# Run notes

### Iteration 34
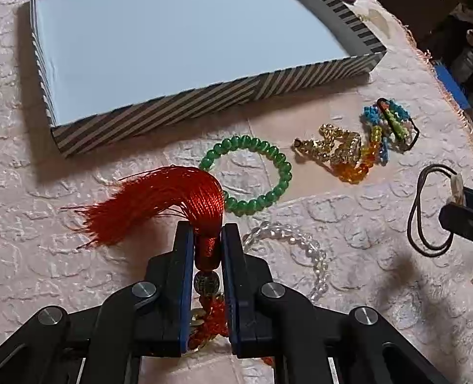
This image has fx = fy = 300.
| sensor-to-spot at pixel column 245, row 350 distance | 6.8 cm |

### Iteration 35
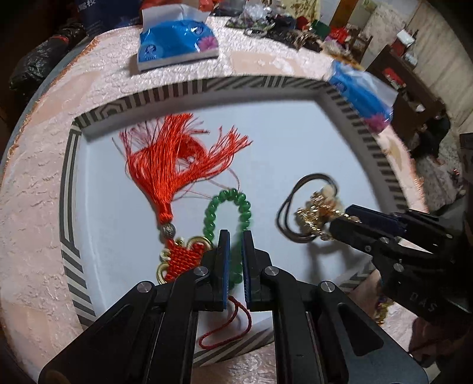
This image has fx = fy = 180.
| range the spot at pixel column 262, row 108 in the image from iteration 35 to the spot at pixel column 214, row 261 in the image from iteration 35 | 18.0 cm |
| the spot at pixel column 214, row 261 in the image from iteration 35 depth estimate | 9.1 cm |
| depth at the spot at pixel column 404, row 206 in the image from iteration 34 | 24.5 cm |
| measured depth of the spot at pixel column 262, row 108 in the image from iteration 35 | 19.8 cm |
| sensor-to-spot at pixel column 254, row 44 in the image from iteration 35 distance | 29.3 cm |
